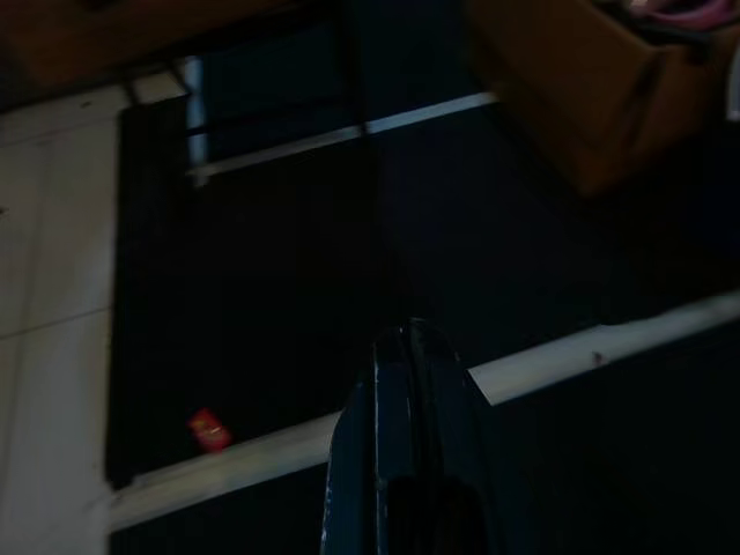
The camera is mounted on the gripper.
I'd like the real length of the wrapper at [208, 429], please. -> Approx. 7.3 cm
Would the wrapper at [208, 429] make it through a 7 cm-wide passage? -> Yes
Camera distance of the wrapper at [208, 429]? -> Approx. 74.7 cm
